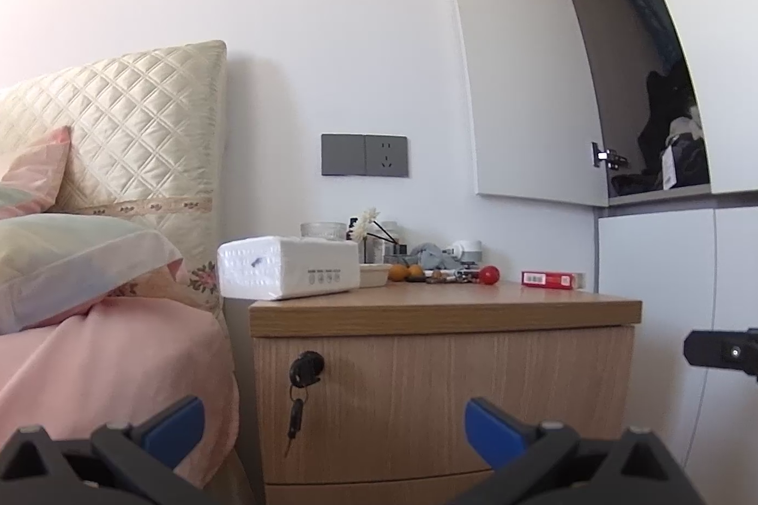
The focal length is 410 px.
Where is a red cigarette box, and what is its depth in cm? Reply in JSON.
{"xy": [552, 279], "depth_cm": 49.0}
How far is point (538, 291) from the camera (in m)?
0.452
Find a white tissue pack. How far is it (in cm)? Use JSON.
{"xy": [288, 268], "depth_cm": 35.8}
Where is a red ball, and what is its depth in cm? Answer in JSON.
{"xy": [491, 275], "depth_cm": 56.2}
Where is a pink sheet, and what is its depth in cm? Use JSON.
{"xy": [42, 380], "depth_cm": 20.1}
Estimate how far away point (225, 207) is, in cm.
73.4
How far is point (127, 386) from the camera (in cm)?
27.7
